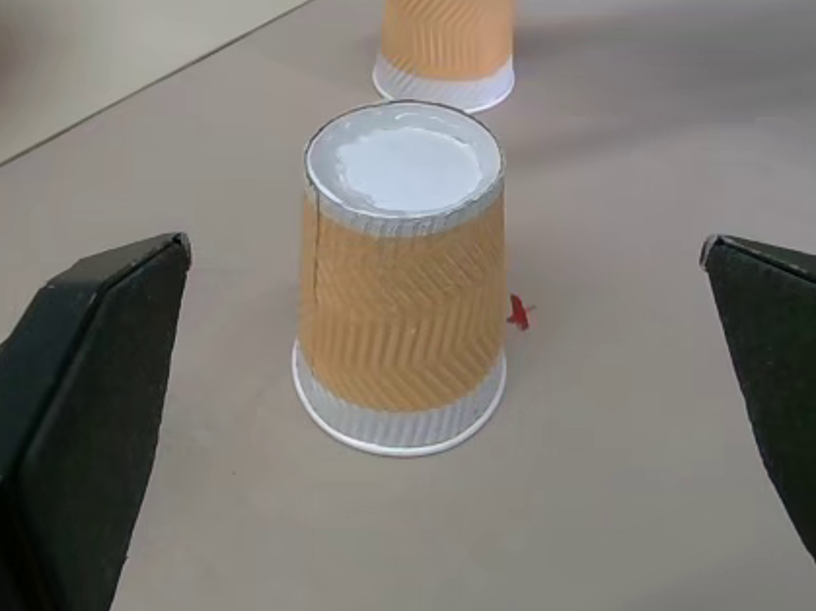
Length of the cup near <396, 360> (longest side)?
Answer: Roughly 10.2 centimeters
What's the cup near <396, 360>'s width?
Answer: Roughly 5.6 centimeters
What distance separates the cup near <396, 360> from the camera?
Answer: Roughly 20.3 centimeters
